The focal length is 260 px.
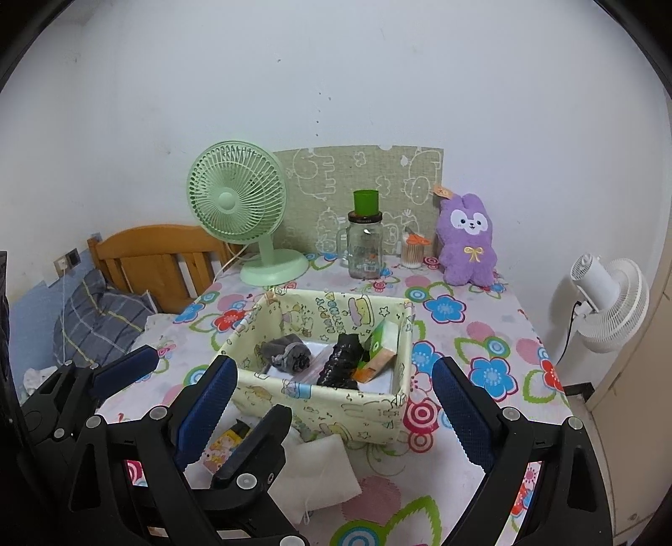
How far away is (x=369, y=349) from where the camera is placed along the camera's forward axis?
304mm

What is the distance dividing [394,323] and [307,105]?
538 mm

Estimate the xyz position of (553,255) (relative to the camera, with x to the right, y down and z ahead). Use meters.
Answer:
(0.647, -0.096, 0.556)

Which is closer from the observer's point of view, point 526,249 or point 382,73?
point 382,73

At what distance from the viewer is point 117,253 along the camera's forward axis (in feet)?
2.77

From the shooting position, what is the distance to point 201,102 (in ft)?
1.72

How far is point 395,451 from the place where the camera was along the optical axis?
0.772 feet

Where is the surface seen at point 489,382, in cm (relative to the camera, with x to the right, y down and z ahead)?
(21.4, 13.1, 29.4)

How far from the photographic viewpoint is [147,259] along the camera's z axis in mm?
817

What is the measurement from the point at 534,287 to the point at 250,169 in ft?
2.67

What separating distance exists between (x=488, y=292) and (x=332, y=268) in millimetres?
365

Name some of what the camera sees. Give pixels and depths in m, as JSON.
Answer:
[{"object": "purple plush bunny", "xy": [466, 244], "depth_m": 0.489}, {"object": "fabric bin", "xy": [319, 399], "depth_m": 0.213}, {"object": "green-and-orange packet", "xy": [380, 349], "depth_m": 0.274}, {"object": "floral tabletop", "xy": [475, 336], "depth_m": 0.377}]

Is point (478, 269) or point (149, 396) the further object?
point (478, 269)

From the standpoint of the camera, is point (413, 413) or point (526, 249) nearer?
point (413, 413)

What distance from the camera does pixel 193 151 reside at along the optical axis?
60.7 cm

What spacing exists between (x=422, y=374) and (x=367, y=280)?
0.27 m

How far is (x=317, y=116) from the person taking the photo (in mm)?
522

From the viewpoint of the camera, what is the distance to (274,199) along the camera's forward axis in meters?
0.45
